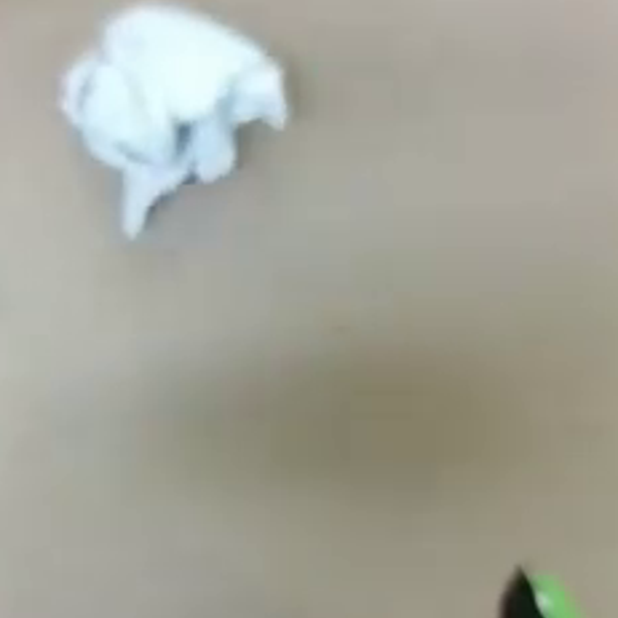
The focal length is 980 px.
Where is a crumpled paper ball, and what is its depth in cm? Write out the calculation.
Position in the image: (175, 105)
Opposite edges: (87, 148), (253, 40)
Apparent span = sqrt((253 - 87)^2 + (148 - 40)^2) = 198 px
True span ≈ 5.7 cm
Depth = focal length * true span / apparent span = 980 * 5.7 / 198 = 28.2 cm
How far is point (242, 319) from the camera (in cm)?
29.8
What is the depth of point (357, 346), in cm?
29.6
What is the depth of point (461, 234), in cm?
28.9
